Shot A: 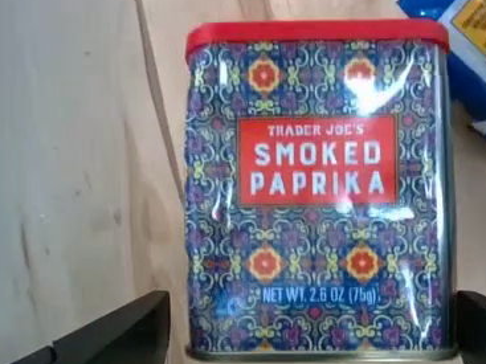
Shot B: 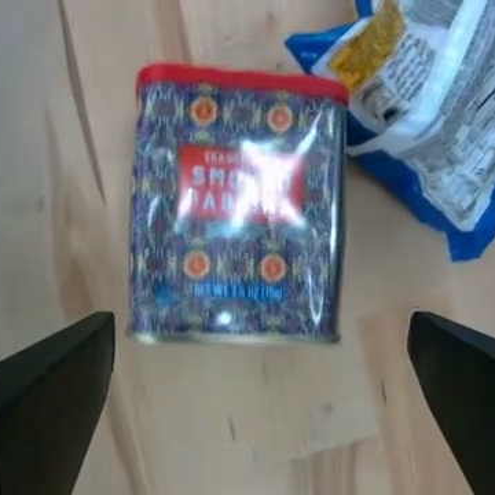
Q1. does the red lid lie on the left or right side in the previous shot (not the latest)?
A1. Right.

